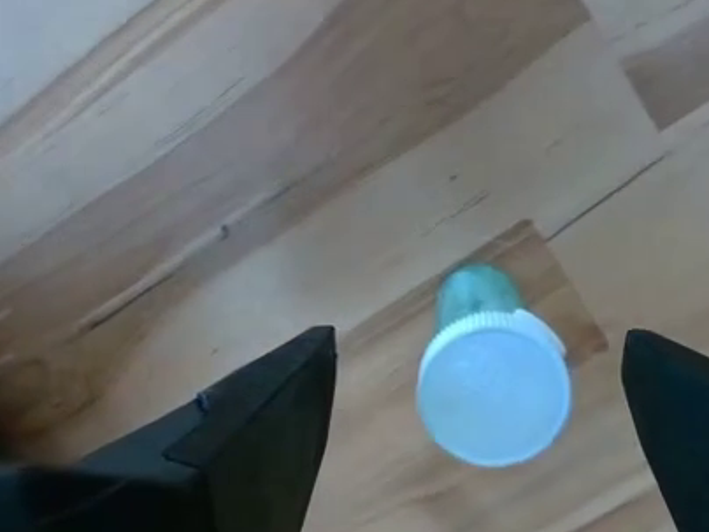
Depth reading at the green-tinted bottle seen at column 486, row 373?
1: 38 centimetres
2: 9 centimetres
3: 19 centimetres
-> 2
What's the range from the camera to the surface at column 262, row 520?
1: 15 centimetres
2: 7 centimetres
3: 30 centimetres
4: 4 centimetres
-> 2
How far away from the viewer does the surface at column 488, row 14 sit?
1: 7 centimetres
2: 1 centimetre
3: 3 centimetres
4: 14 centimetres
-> 4
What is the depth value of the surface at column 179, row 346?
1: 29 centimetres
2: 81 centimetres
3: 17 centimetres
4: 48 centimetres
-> 3
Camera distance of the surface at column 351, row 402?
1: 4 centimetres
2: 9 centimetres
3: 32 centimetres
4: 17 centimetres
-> 4
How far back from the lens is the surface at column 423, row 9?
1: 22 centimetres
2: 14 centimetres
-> 2
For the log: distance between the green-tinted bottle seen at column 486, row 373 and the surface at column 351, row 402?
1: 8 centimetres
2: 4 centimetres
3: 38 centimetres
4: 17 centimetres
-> 1
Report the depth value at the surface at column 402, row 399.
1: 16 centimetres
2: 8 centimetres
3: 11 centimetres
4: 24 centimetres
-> 1
